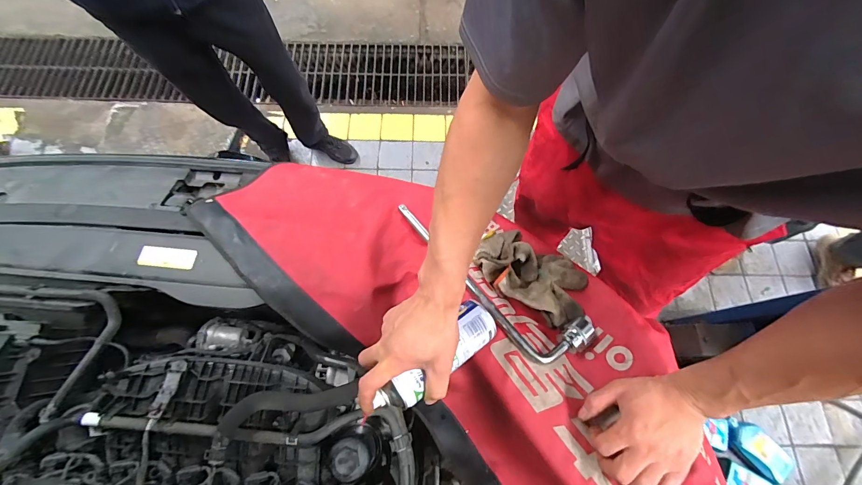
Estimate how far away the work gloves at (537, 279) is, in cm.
59.1
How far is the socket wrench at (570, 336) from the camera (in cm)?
58.9
